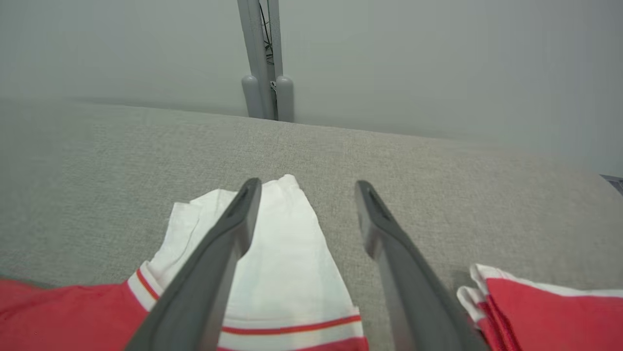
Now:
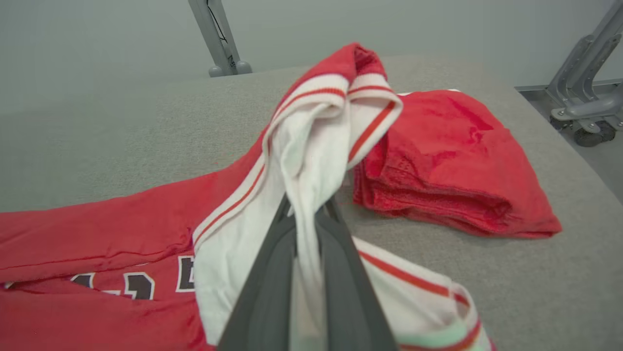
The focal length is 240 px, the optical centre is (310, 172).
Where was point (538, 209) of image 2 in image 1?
out of view
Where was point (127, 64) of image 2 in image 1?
[140, 47]
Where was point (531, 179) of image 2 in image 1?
out of view
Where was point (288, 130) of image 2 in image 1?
moved
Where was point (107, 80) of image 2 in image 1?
[112, 61]
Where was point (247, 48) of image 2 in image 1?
[293, 64]
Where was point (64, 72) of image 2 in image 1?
[61, 39]
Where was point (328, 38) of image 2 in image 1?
[395, 76]
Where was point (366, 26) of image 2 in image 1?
[446, 73]
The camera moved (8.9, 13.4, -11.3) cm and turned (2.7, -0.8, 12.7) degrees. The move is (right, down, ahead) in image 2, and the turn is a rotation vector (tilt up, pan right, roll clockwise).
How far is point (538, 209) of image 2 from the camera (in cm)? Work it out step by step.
Same point in image 1: out of view, so can't triangulate
Estimated depth ≈ 16.0 cm
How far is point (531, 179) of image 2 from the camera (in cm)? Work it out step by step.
Same point in image 1: out of view, so can't triangulate
Estimated depth ≈ 17.2 cm
